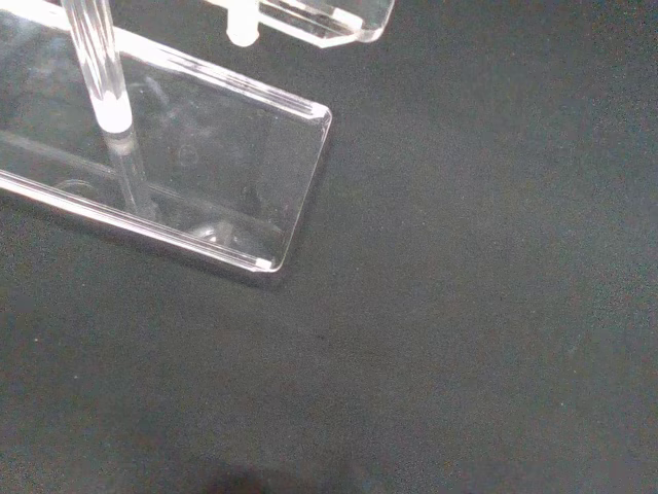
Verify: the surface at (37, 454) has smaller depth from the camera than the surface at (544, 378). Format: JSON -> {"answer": true}
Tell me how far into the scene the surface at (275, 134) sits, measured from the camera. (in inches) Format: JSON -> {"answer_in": 13}
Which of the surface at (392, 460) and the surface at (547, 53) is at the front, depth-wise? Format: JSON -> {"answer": "surface at (392, 460)"}
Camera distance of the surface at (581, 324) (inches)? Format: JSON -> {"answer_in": 13}
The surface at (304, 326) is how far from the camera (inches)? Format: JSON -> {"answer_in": 12}
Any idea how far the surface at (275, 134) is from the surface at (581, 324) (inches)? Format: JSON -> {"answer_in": 7}
